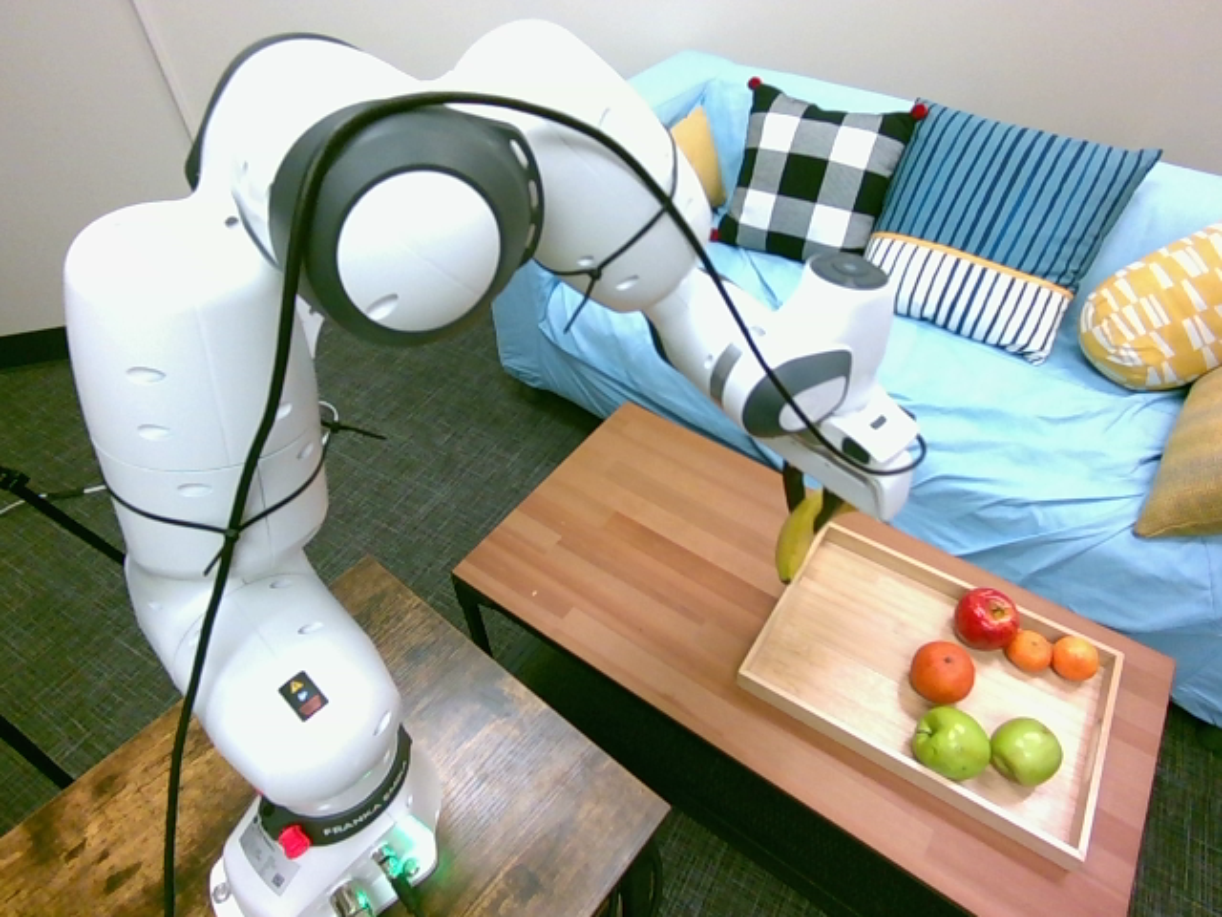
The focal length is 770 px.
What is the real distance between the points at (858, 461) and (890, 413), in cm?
5.7
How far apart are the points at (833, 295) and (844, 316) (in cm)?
2.0
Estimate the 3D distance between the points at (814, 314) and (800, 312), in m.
0.011
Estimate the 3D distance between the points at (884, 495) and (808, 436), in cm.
9.3
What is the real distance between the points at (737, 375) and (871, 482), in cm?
20.8
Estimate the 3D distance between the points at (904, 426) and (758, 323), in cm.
18.8
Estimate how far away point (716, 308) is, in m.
0.696
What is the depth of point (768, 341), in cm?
65.4
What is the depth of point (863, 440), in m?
0.728
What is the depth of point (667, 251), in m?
0.468
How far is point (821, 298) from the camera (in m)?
0.651
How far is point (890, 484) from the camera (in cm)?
74.4
